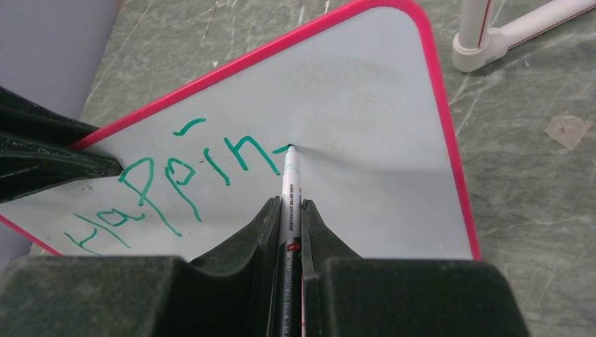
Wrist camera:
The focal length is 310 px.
> By how much should the gripper move forward to bring its tips level with the whiteboard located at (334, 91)?
[1] 3.7 cm
[2] 5.3 cm
2
> Does reaching the whiteboard mean moving the hand left or right?
[1] right
[2] left
1
> From where this photo was taken, how far away is the white marker located at (286, 316)?
[1] 5.1 cm
[2] 8.8 cm
2
